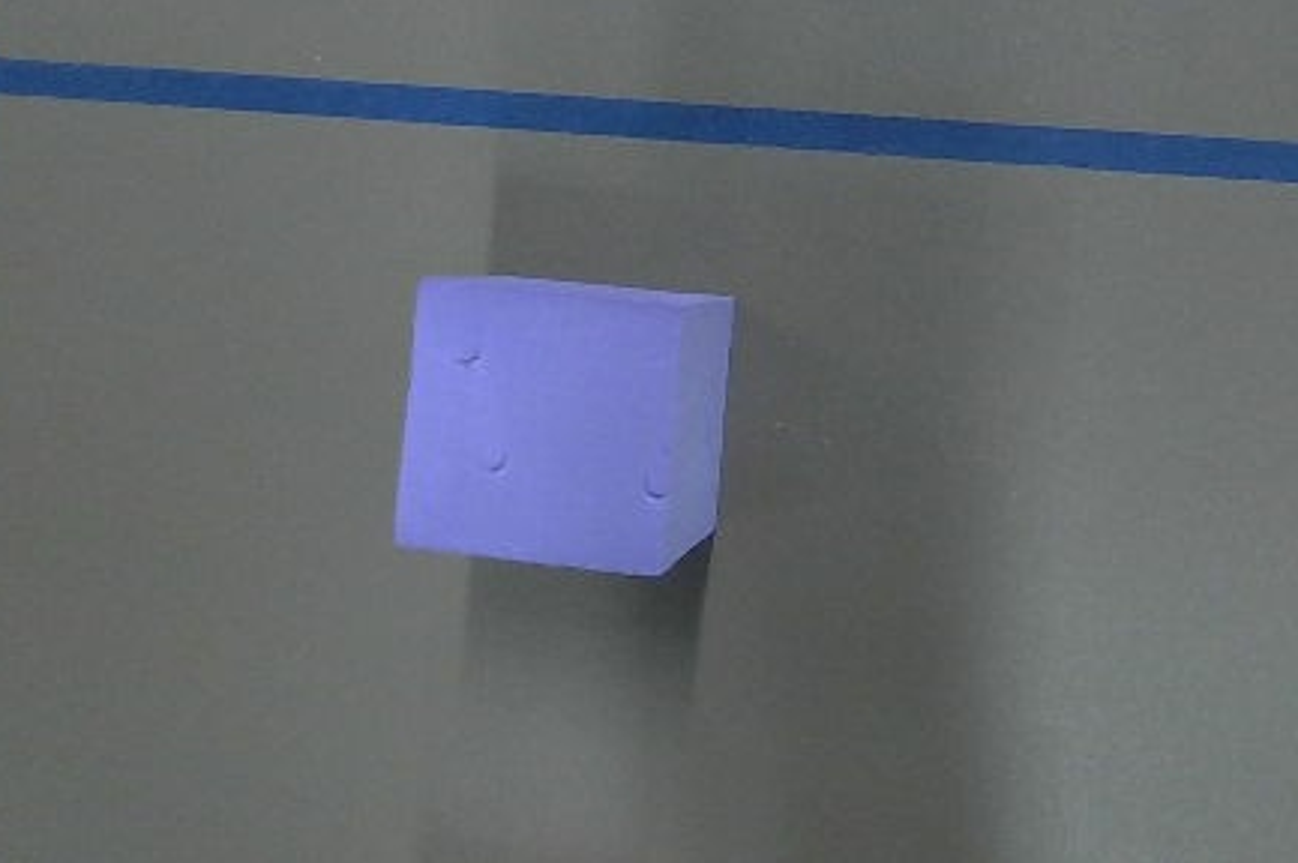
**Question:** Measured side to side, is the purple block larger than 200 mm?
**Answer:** no

